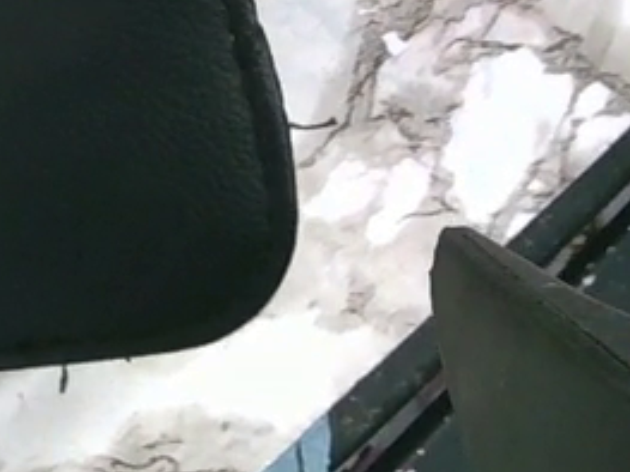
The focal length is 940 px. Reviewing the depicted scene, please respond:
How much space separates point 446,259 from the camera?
0.471ft

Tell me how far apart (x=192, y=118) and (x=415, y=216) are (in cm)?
12.4

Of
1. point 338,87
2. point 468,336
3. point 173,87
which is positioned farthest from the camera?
point 338,87

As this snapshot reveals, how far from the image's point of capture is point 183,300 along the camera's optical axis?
0.169 m

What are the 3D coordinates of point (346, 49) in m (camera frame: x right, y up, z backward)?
(0.008, 0.050, -0.251)

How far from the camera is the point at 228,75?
0.156 meters

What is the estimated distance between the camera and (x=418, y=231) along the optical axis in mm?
272

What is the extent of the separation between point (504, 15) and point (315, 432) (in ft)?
0.436

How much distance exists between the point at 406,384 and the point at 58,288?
14.5 centimetres

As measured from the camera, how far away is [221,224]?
16.4 cm

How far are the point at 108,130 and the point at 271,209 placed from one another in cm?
3.1

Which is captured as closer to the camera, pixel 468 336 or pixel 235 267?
pixel 468 336

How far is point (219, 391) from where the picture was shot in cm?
24.2

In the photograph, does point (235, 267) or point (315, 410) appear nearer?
point (235, 267)

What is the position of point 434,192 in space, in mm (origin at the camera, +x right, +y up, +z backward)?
(33, 13, -274)

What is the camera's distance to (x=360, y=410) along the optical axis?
0.283 meters

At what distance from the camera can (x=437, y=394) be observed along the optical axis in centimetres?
29.6

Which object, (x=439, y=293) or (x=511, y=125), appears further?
(x=511, y=125)

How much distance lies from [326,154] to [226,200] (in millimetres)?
92

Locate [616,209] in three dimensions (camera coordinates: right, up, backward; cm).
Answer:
(9.8, 1.0, -32.4)

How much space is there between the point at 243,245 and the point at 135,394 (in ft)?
0.259

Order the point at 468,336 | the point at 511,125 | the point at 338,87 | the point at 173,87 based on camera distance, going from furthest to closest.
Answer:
the point at 511,125, the point at 338,87, the point at 173,87, the point at 468,336

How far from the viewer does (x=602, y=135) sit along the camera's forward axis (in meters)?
0.311
